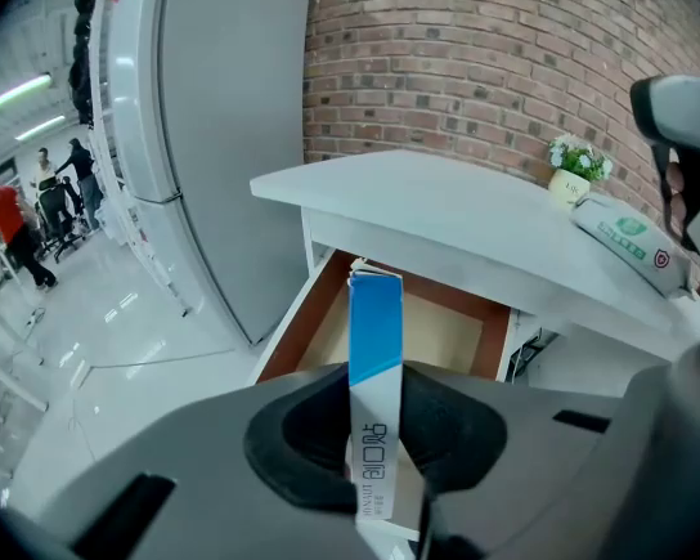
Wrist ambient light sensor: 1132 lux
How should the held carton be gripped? Grip it gently by its sides so the thin cardboard isn't crushed.
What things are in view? desk, open drawer, small carton, potted flowers, white pouch, brick wall, people
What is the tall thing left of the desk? a grey refrigerator or cabinet
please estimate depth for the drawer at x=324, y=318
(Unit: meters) 0.377
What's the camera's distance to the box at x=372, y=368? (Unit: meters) 0.084
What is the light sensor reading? 1132 lux
